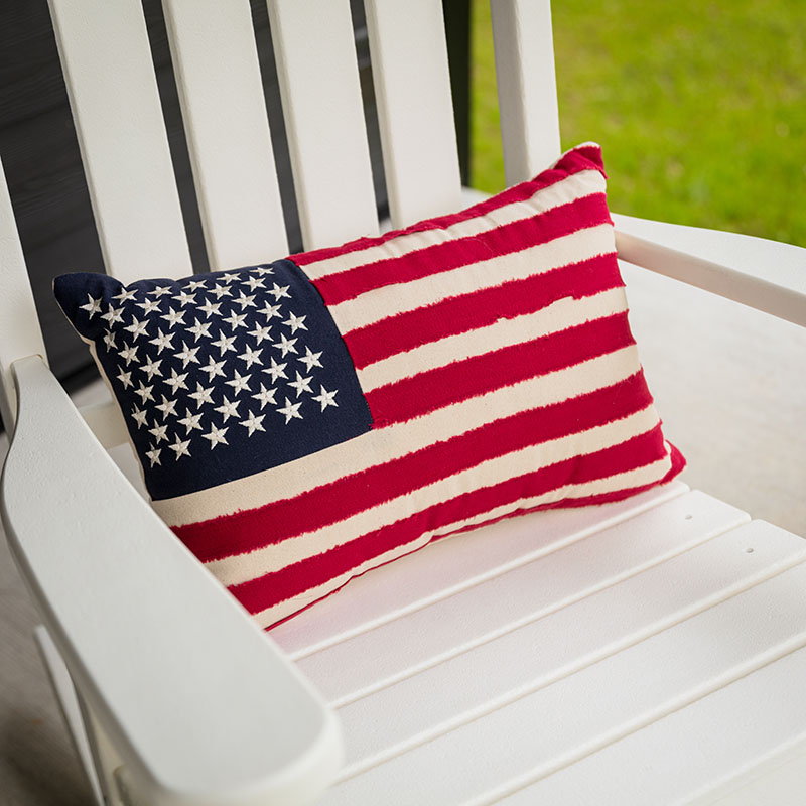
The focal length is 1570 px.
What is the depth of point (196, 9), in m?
1.409
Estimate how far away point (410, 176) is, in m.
1.555
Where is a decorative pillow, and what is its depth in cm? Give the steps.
Position in the image: (383, 386)
Edges: (136, 441), (630, 336)
Size in pixels = √((630 - 136)² + (441 - 336)²) = 505 px
Real size ≈ 43.0 cm
Distance from the camera = focal length × real size / size in pixels = 1570 × 43.0 / 505 = 133.7 cm
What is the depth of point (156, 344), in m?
1.280
